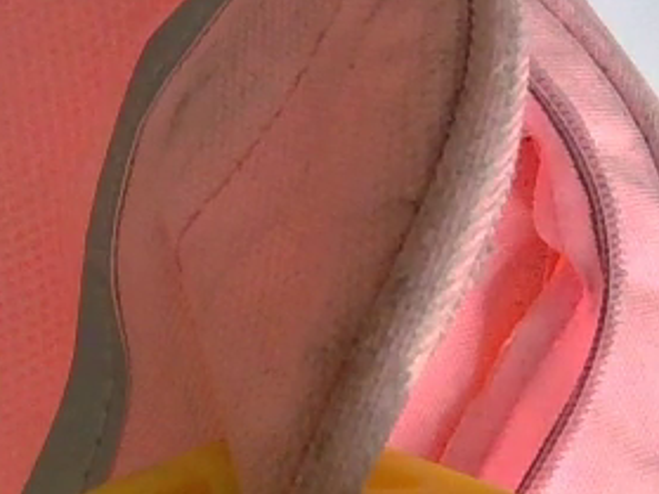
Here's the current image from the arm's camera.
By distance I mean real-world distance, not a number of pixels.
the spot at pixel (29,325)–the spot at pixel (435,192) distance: 0.11 m
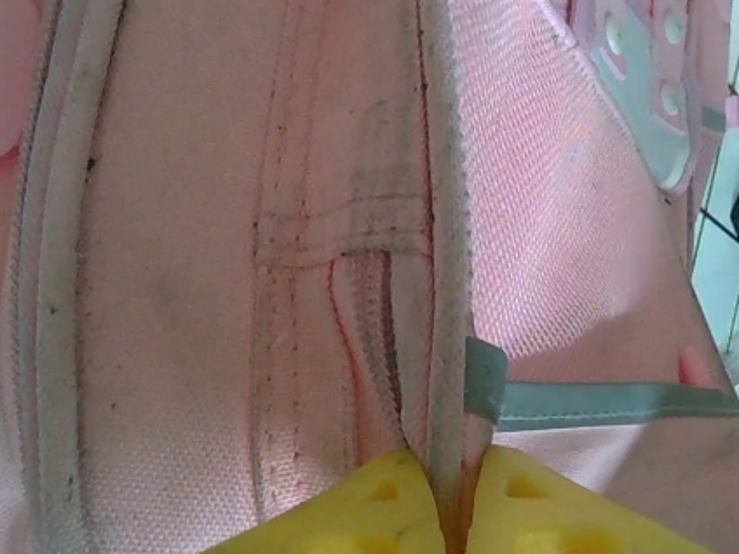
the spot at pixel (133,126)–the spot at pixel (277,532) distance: 0.09 m
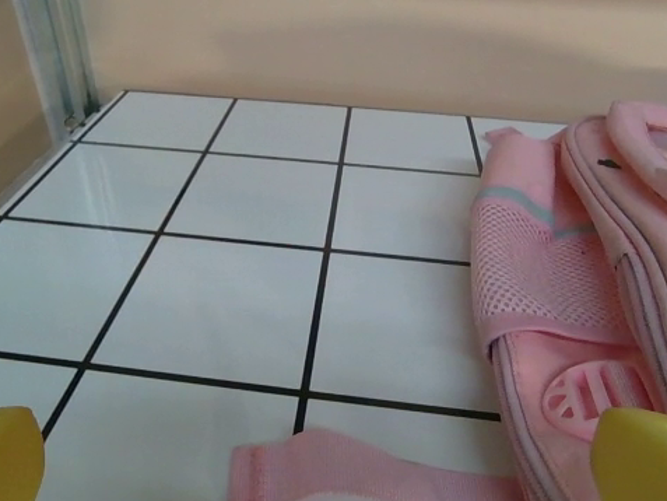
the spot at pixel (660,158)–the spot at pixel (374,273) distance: 0.15 m
